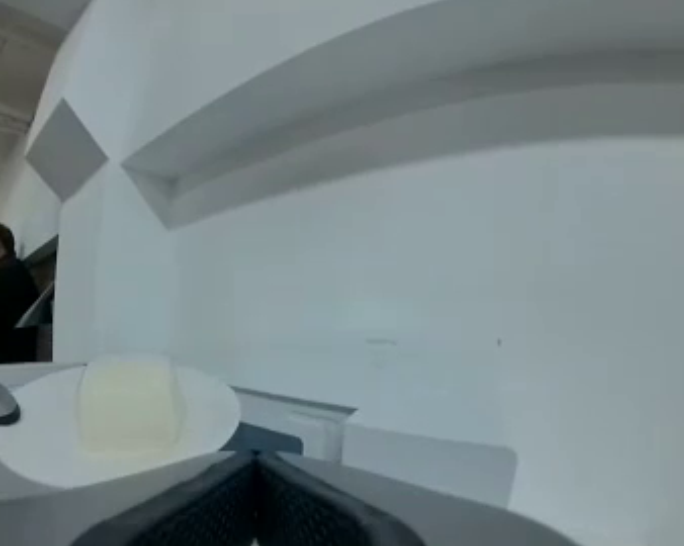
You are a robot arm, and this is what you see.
From the lens, pixel (185, 197) is about 73.1 cm away.
Pixel (466, 98) has a depth from the camera of 48.4 cm.
The range from the camera to pixel (33, 83) is 157.8 cm.
The photo places pixel (217, 468) at a depth of 8.2 cm.
The estimated distance from pixel (112, 63) to pixel (158, 55) is 16.0 cm.
Pixel (112, 63) has a depth from the camera of 61.3 cm.
The depth at pixel (274, 122) is 59.6 cm.
